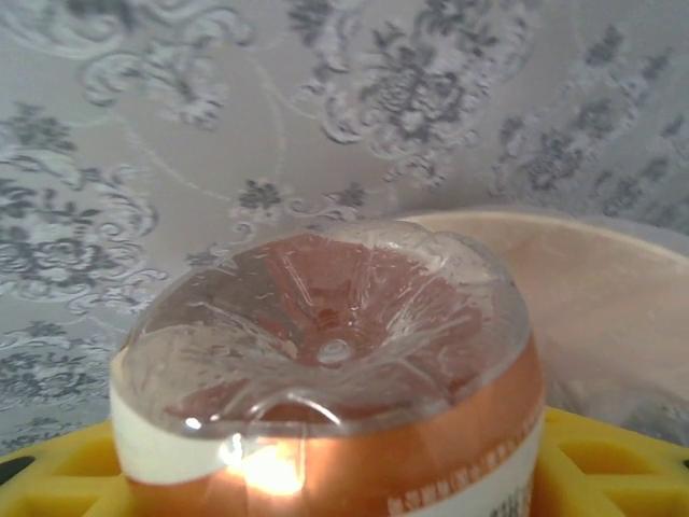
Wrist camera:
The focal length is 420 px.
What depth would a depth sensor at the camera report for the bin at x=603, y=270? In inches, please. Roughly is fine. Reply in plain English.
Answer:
6 inches or so.
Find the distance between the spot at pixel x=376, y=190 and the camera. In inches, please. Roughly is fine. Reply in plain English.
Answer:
It's about 6 inches away.
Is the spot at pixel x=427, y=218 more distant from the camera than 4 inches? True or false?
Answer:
True.
